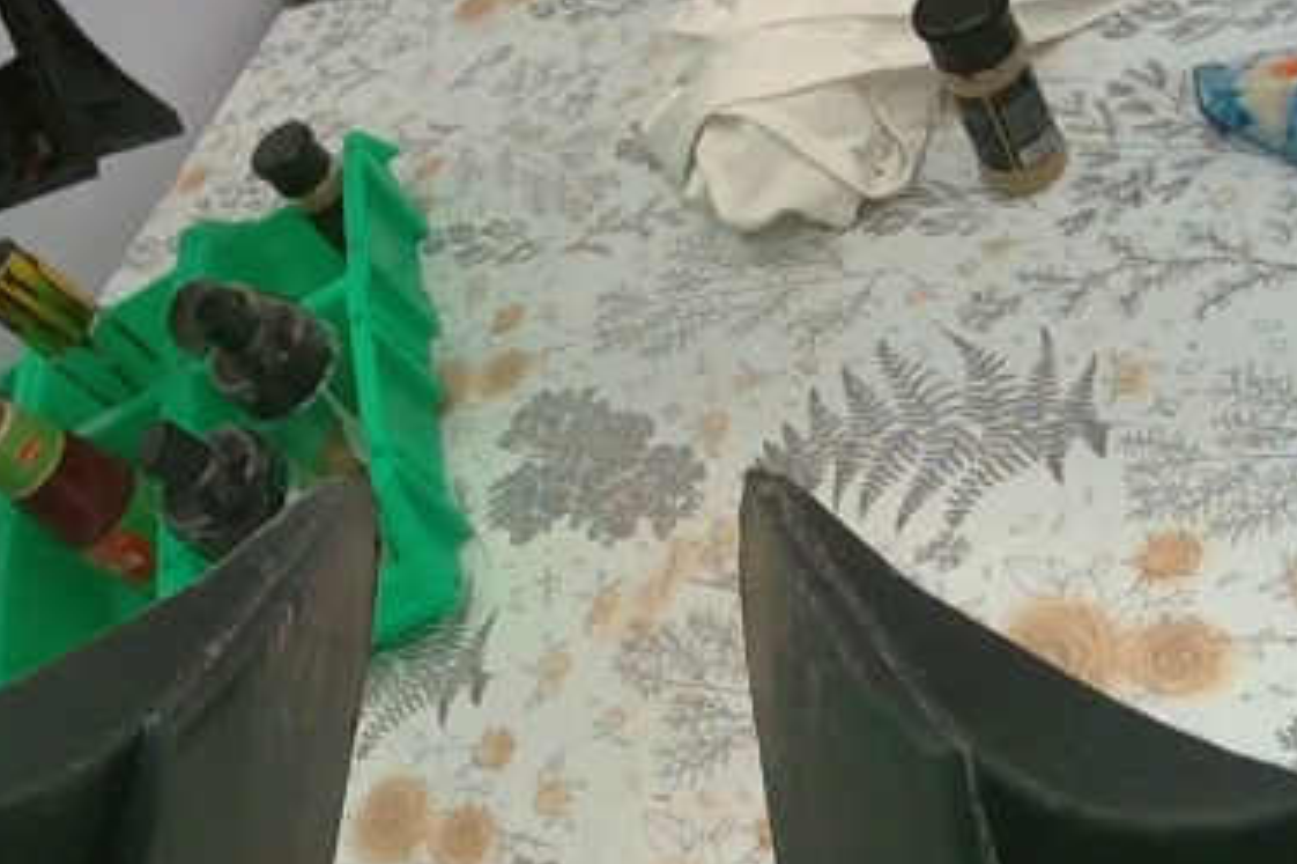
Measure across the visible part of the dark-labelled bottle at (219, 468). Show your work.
True size ≈ 5.4 cm
Edges: (160, 513), (259, 438)
Apparent size = √((259 - 160)² + (513 - 438)²) = 124 px
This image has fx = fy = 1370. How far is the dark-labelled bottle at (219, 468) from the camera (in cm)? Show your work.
Distance from the camera = focal length × true size / apparent size = 1370 × 5.4 / 124 = 59.7 cm
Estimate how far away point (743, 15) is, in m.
0.703
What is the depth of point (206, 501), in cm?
59.5
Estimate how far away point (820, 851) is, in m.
0.104
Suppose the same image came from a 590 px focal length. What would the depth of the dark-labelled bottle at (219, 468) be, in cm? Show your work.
Distance from the camera = focal length × true size / apparent size = 590 × 5.4 / 124 = 25.7 cm
